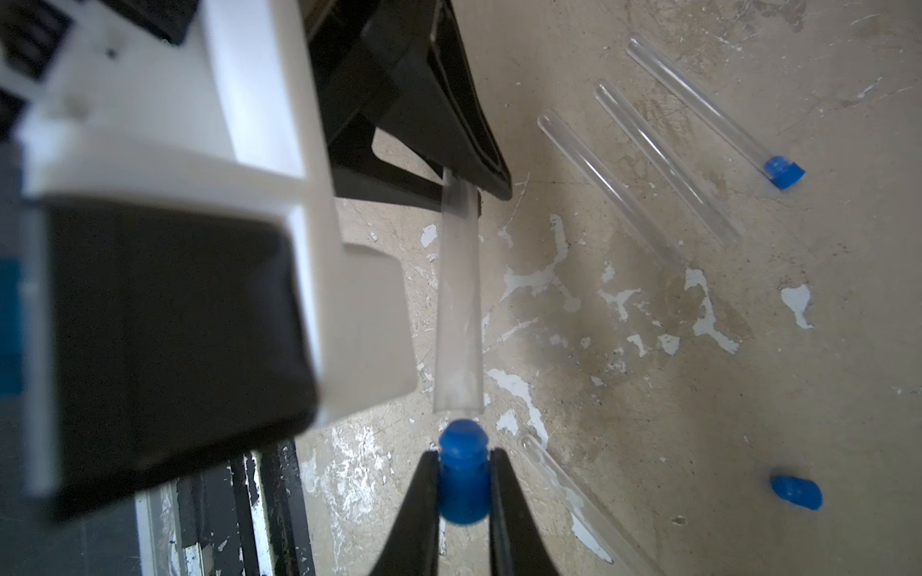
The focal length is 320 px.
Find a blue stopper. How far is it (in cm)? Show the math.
Location: (462, 478)
Opposite edges: (439, 472), (490, 472)
Size in pixels = 490 - 439 = 51 px
Physical size ~ 1.3 cm
Distance from the camera = focal length * physical size / size in pixels = 320 * 1.3 / 51 = 8.2 cm
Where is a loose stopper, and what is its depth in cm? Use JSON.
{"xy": [796, 490], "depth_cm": 20.8}
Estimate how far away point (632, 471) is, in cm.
22.4
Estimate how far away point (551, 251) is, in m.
0.245
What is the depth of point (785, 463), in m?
0.222
